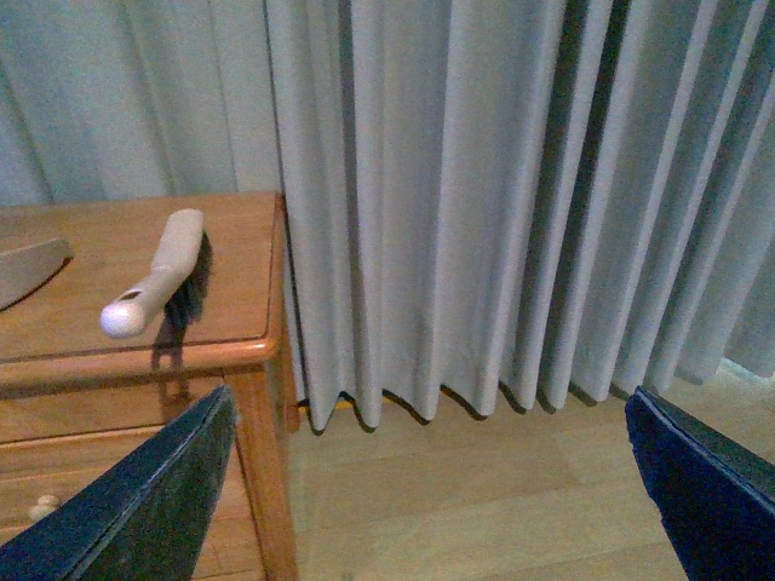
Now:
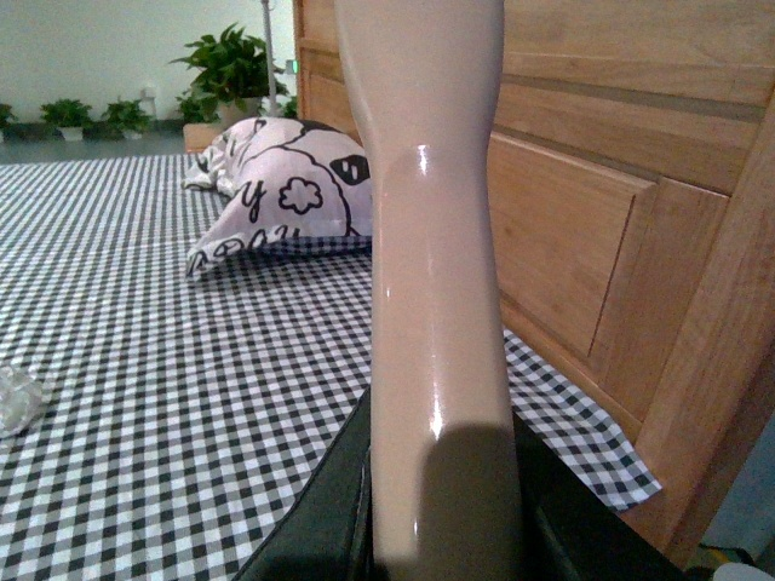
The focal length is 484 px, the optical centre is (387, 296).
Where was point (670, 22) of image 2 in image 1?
out of view
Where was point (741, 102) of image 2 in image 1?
out of view
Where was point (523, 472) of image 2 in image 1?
on the gripper
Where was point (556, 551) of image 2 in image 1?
on the gripper
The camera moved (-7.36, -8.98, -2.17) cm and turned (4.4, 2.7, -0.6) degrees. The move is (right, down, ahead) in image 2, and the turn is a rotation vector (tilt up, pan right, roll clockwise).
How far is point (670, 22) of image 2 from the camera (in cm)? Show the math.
In image 1: out of view, so can't triangulate
Depth by eye ≈ 40.8 cm
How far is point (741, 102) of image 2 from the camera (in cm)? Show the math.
In image 1: out of view, so can't triangulate
Depth by eye ≈ 36.3 cm
